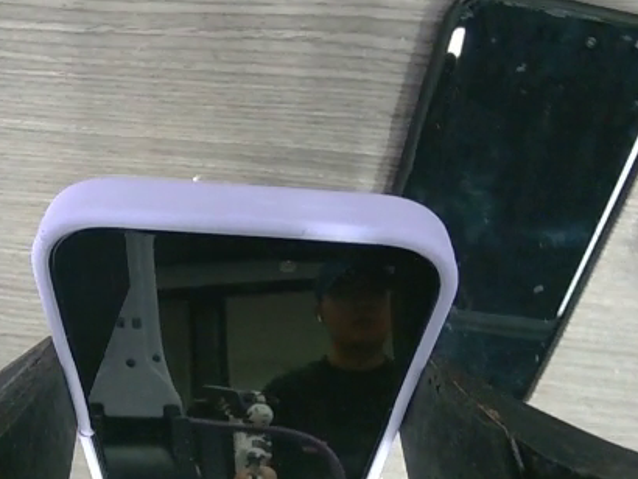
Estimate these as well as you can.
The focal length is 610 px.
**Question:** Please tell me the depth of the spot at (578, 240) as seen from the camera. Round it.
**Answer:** around 22 cm

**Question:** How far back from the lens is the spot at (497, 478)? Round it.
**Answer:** around 9 cm

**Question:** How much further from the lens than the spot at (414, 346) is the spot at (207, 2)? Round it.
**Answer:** around 9 cm

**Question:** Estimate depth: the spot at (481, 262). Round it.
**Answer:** around 23 cm

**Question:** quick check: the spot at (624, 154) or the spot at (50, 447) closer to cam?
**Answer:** the spot at (50, 447)

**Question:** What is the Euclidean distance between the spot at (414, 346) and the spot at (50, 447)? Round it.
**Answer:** around 7 cm

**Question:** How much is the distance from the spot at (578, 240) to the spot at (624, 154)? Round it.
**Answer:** around 3 cm

